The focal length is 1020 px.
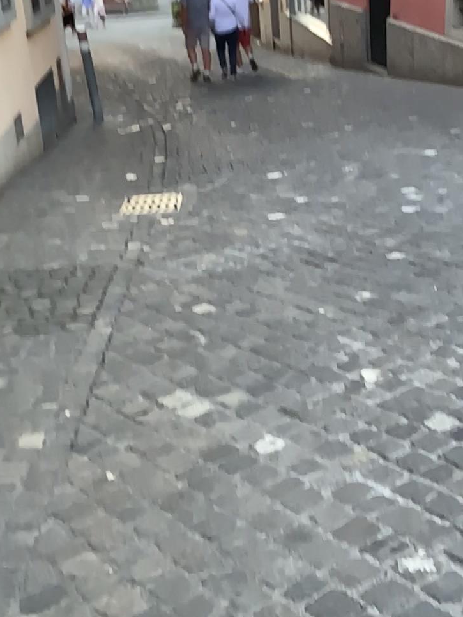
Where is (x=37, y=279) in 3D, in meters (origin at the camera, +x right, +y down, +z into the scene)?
(-0.93, -0.14, 4.95)

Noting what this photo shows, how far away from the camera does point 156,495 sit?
2.84 m

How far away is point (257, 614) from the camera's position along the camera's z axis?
228cm

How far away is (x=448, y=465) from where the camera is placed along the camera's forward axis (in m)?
2.82

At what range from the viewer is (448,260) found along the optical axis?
182 inches

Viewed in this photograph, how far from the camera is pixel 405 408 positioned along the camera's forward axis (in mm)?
3195

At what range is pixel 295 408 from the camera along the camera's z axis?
328cm

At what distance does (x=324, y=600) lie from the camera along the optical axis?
7.54ft

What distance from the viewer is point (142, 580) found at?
246cm

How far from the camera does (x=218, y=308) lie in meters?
4.29

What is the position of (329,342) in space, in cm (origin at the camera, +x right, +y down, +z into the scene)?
(36, 12, 381)
